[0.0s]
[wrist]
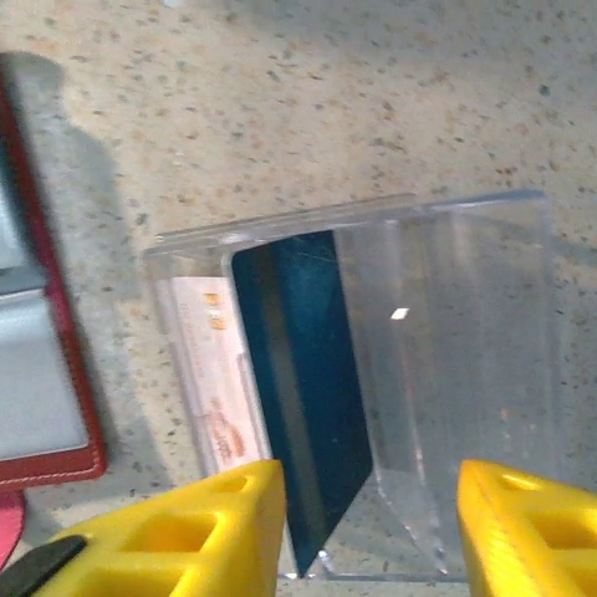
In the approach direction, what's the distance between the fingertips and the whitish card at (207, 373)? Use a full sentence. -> Moving straight along its axis, the tool tip reaches the level of the whitish card at (207, 373) after 2.7 in.
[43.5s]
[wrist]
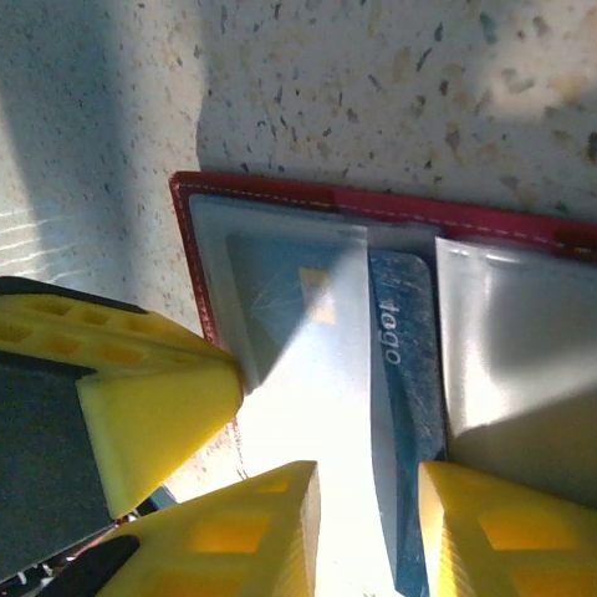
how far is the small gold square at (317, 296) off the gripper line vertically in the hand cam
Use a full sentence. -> To bring the jaws onto the small gold square at (317, 296) vertically in the wrist view, the gripper should travel 1.2 in up.
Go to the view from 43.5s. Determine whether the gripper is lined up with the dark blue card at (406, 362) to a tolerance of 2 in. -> yep
